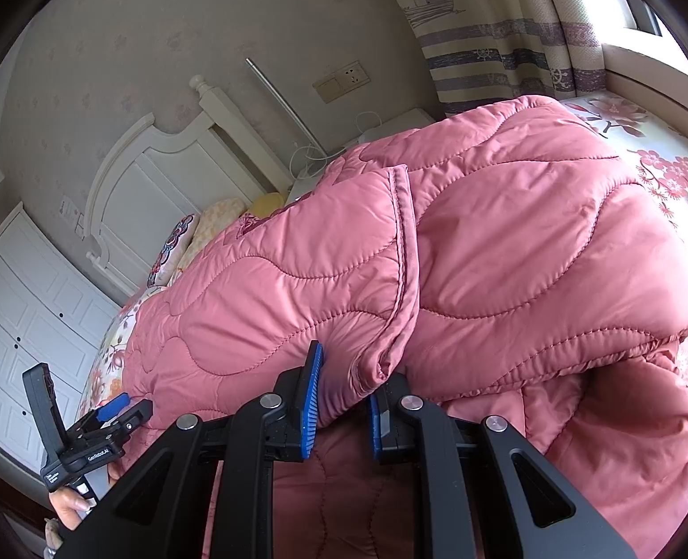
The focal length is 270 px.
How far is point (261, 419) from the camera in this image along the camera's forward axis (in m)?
0.066

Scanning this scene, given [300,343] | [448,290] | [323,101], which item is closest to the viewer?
[448,290]

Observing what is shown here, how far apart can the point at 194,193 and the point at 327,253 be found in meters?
1.120

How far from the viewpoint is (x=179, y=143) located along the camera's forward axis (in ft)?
2.708

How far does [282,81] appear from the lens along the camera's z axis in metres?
0.718

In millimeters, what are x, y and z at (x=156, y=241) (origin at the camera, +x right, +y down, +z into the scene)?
(-977, -201, 1180)

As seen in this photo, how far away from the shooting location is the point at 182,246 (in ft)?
2.857

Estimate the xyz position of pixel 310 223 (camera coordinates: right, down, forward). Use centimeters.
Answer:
(-1.8, -3.0, 14.5)

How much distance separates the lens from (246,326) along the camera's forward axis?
0.463 ft

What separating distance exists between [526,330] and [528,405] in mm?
25

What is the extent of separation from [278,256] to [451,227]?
0.092 m

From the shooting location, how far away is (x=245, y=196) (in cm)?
101.2

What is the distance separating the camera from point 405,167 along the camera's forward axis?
139mm

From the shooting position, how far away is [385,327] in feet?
0.315

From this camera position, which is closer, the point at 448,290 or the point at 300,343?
the point at 448,290

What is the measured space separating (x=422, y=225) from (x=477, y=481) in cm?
10.2

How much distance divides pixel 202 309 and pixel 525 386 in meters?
0.180

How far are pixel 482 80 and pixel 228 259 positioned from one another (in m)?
0.614

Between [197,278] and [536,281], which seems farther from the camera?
[197,278]

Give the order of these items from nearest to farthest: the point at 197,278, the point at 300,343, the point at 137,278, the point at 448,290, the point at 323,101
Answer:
the point at 448,290, the point at 300,343, the point at 197,278, the point at 323,101, the point at 137,278

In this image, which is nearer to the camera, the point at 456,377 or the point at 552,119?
the point at 456,377

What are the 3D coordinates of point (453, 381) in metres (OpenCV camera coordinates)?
(0.035, 0.033, 0.079)

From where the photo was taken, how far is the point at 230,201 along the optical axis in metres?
0.996
